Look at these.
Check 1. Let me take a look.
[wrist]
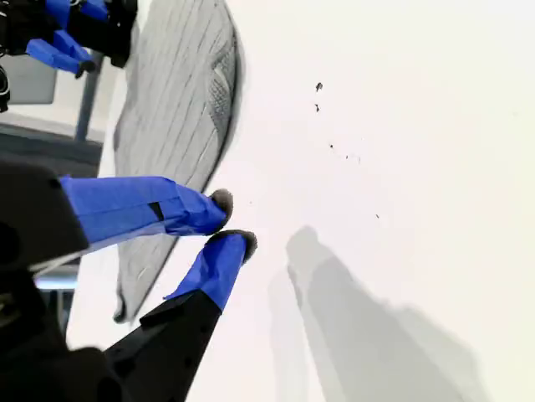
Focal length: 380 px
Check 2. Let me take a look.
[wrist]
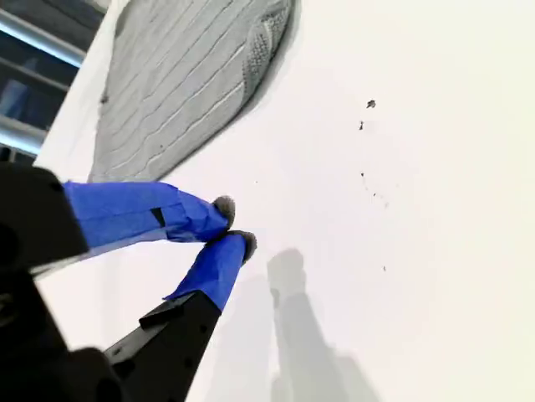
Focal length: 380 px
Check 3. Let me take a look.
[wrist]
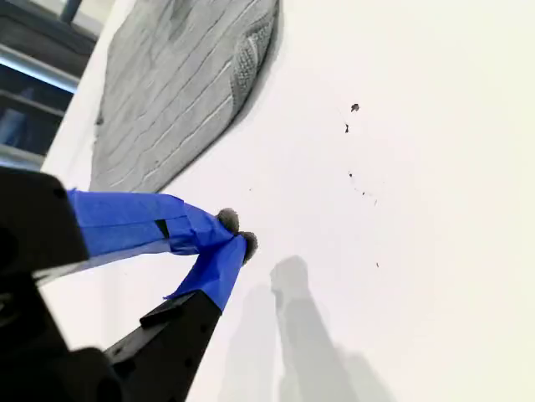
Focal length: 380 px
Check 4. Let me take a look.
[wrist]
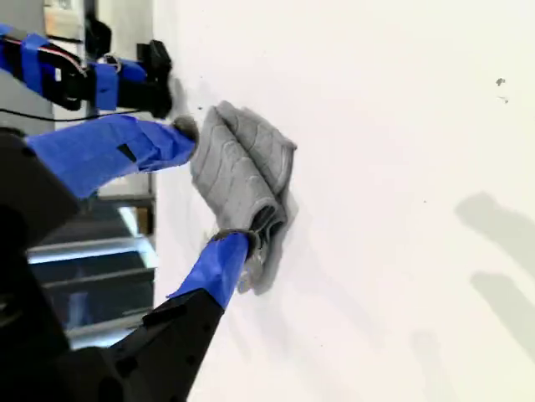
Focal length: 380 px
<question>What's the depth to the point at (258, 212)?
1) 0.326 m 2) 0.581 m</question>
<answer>1</answer>
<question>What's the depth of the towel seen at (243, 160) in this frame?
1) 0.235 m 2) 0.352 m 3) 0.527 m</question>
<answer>2</answer>
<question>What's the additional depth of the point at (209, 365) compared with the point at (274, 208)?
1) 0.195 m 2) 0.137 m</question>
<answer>1</answer>
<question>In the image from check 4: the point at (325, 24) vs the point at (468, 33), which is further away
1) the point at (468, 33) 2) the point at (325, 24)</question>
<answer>2</answer>
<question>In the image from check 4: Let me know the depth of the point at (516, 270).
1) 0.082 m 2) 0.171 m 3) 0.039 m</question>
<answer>2</answer>
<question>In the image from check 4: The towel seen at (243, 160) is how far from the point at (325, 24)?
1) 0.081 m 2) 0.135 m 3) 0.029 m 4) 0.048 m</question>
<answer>2</answer>
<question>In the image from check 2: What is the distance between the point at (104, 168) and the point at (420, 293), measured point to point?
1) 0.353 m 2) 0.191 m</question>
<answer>1</answer>
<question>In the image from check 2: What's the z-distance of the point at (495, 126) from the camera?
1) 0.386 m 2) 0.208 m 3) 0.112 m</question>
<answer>3</answer>
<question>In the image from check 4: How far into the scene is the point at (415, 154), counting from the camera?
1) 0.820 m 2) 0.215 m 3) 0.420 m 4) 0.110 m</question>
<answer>2</answer>
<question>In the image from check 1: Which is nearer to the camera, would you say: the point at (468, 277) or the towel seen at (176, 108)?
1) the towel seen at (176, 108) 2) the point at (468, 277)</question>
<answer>2</answer>
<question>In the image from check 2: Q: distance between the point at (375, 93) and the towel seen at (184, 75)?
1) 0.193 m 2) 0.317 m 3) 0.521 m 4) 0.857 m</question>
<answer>1</answer>
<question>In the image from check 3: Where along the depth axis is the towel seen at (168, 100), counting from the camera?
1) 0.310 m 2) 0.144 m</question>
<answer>1</answer>
